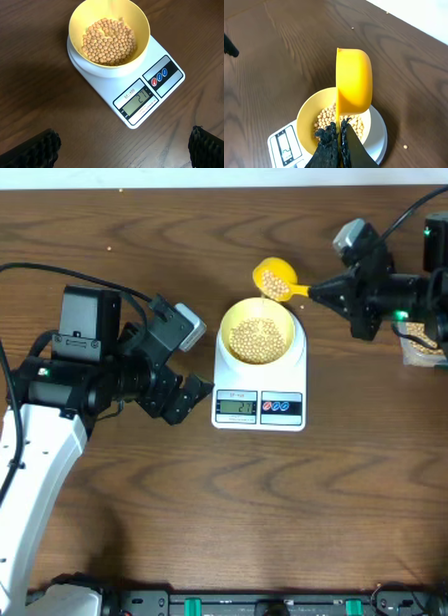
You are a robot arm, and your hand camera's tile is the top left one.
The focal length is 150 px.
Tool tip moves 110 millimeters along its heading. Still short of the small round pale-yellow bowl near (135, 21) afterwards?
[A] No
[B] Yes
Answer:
B
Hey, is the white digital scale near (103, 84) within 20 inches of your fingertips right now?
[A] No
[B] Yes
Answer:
B
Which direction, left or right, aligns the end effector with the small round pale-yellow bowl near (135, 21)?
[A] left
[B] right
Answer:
B
